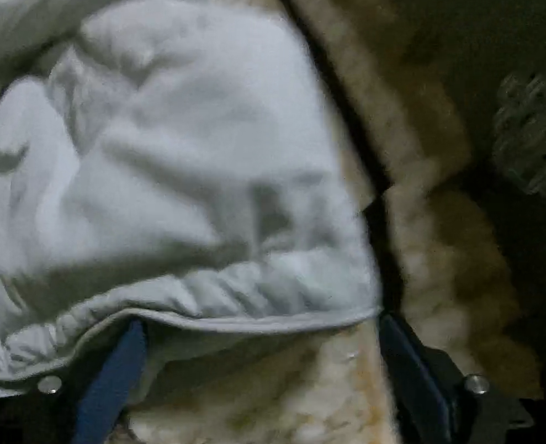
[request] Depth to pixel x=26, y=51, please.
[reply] 8.8 inches
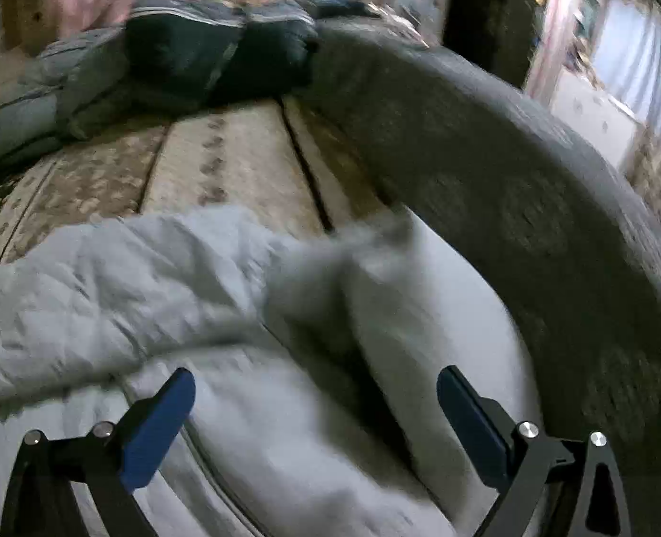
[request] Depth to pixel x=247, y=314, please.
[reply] 8.2 inches
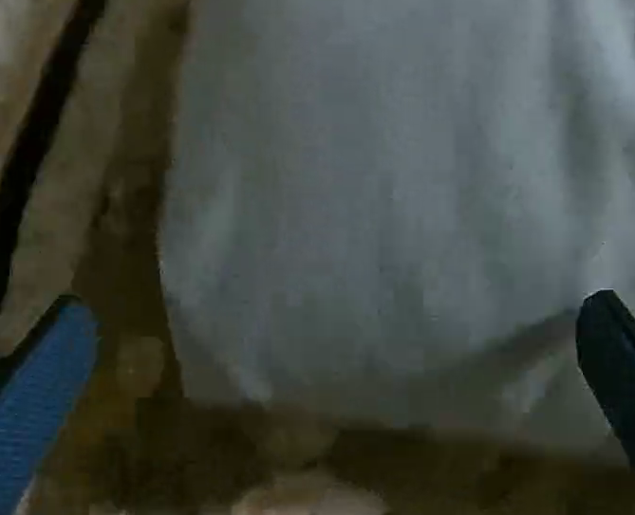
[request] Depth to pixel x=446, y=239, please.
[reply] 4.7 inches
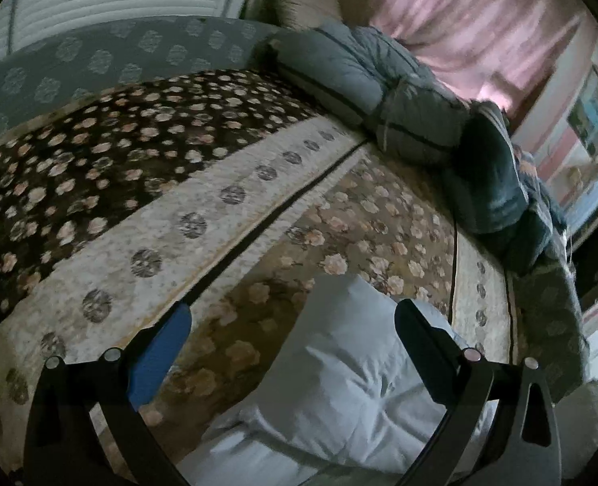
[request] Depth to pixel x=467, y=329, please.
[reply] 17.5 inches
